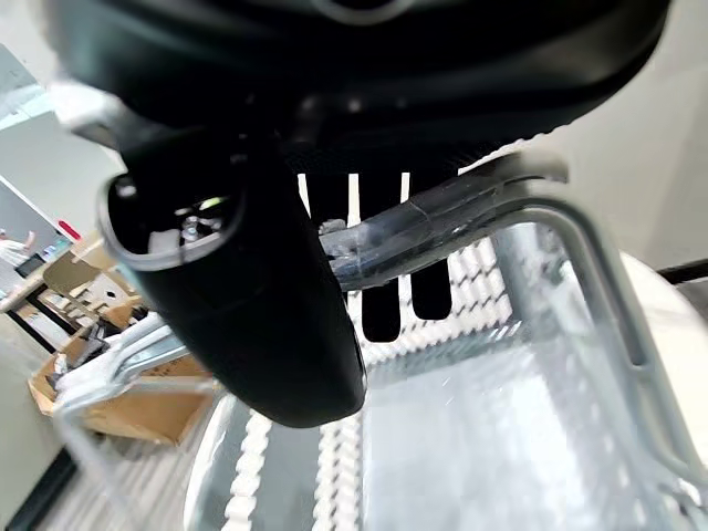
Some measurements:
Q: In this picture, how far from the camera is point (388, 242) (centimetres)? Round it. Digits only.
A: 9
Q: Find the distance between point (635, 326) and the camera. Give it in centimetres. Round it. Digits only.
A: 10
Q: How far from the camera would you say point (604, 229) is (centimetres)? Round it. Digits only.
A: 9
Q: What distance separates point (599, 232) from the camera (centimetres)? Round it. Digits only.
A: 9
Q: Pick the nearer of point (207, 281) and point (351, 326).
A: point (207, 281)
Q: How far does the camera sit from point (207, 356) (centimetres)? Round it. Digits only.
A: 6
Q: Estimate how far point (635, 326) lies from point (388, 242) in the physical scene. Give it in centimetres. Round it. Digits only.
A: 8
